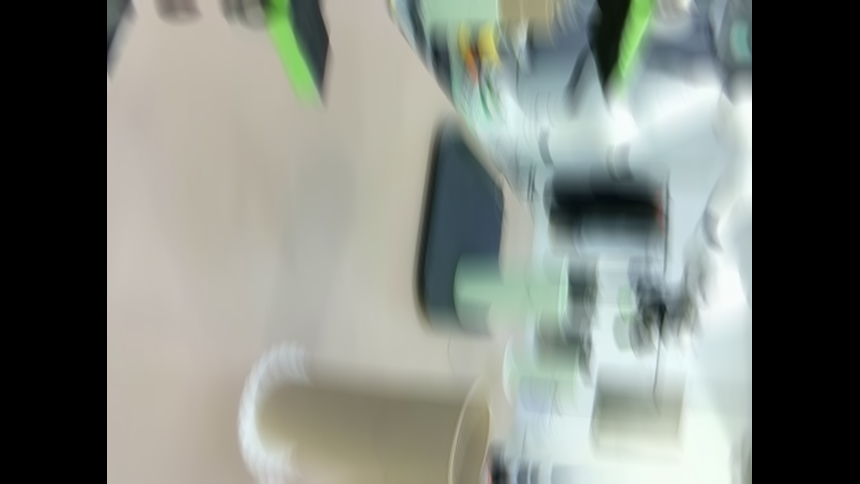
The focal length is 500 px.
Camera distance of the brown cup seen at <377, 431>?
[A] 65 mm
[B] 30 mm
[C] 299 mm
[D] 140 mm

[C]

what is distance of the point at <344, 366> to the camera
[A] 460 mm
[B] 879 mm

[A]

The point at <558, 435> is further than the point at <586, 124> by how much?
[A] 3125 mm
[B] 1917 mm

[A]

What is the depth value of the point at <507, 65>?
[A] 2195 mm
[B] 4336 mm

[B]

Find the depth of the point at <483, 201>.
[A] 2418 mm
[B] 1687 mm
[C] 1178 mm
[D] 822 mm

[D]

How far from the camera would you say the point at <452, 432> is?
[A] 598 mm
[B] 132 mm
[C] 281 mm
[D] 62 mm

[C]

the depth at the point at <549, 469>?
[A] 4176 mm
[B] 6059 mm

[A]

